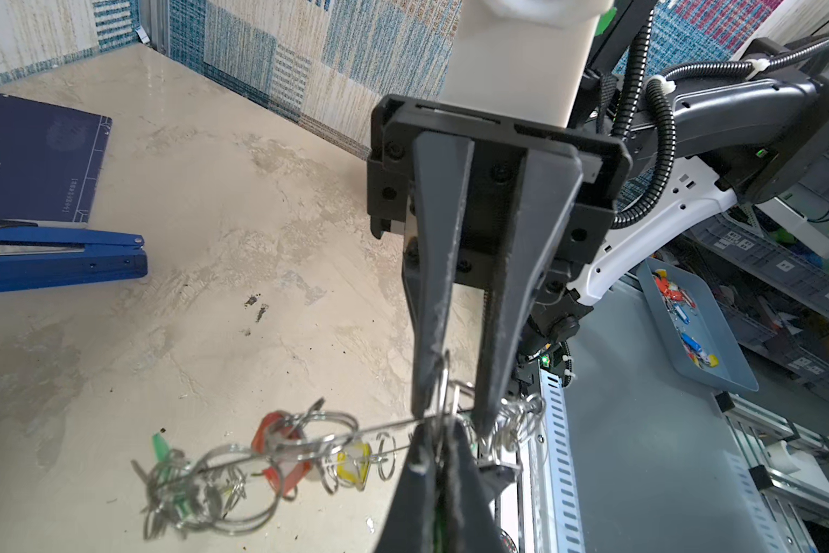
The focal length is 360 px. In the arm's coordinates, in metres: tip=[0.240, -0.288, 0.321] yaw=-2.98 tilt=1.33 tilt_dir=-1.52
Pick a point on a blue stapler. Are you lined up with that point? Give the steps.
Blue stapler: at (53, 254)
Spot straight below the gripper: below the picture
Gap right in the picture ≈ -0.270 m
Gap up in the picture ≈ 0.207 m
Picture right, in the arm's axes = (cos(yaw), sin(yaw)) = (cos(-2.98), sin(-2.98)) = (-0.987, -0.161)
Picture up, in the arm's axes = (-sin(yaw), cos(yaw)) = (0.161, -0.987)
Move = gap right * picture right + gap up * picture up = -0.270 * (-0.987, -0.161) + 0.207 * (0.161, -0.987) = (0.300, -0.161) m
Target = tip + move = (0.240, -0.288) + (0.300, -0.161) = (0.540, -0.449) m
Length of the move = sqrt(0.300^2 + (-0.161)^2) = 0.340 m
Lined up (within 0.02 m)? 0.340 >= 0.02, so no
